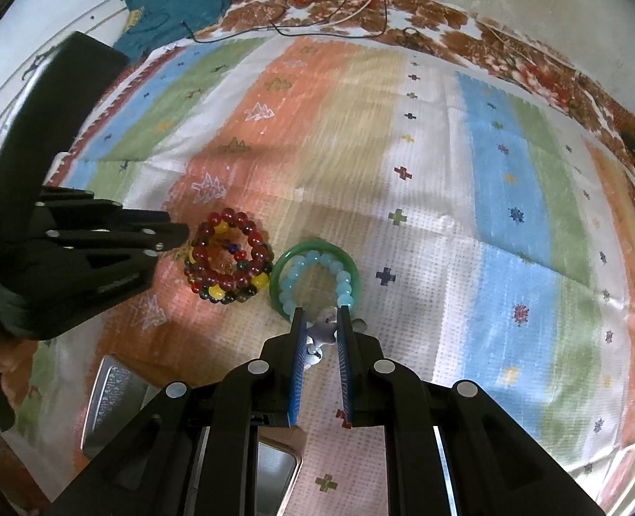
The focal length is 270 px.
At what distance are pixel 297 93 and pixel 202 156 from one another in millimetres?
158

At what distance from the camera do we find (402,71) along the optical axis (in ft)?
1.136

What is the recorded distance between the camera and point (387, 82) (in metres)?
0.330

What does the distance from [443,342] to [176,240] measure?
212mm

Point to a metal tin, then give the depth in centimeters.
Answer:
[278,477], 14.6 centimeters

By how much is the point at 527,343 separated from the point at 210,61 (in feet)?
2.115

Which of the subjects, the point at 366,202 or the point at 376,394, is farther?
the point at 366,202

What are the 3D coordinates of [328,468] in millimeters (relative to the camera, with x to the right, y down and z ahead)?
(7, 155, 152)

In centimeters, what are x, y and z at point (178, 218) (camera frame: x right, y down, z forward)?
(-14.0, -3.9, 24.2)

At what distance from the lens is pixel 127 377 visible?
0.479 ft

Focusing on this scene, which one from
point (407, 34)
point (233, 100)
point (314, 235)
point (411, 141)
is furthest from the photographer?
point (407, 34)

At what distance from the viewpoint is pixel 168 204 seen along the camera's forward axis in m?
0.247

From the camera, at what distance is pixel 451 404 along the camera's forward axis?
6.3cm

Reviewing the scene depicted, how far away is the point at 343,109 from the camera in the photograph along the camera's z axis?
301 millimetres

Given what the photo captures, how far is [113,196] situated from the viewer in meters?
0.254

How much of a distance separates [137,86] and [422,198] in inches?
23.15

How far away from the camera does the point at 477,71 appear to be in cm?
37.6

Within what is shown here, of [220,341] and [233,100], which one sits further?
[233,100]
